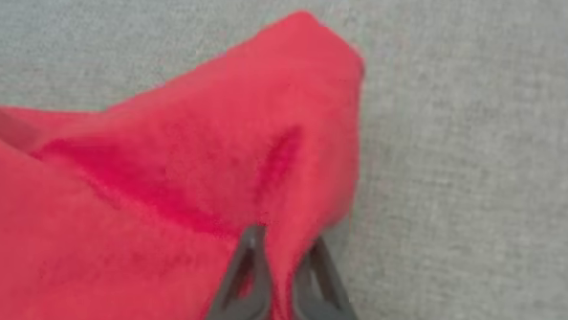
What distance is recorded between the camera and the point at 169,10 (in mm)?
197

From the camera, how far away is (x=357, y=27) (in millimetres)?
173

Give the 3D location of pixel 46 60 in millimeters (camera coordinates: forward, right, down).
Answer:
(196, -97, -40)

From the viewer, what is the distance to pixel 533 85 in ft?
0.478

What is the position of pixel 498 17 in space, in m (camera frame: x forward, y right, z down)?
(0.163, 0.072, -0.047)

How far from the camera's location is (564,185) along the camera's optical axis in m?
0.127

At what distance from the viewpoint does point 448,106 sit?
0.482 ft

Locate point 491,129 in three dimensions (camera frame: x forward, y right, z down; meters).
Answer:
(0.140, 0.061, -0.009)

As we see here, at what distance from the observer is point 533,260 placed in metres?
0.119

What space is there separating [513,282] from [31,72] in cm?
19.1

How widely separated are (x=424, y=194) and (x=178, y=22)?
0.390ft

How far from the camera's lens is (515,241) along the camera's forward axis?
122 millimetres

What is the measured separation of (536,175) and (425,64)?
0.051 metres

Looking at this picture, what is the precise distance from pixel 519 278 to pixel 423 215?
29 millimetres

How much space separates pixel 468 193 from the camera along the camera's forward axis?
0.131m

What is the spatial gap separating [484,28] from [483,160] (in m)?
0.052

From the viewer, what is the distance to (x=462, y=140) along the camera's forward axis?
0.140m
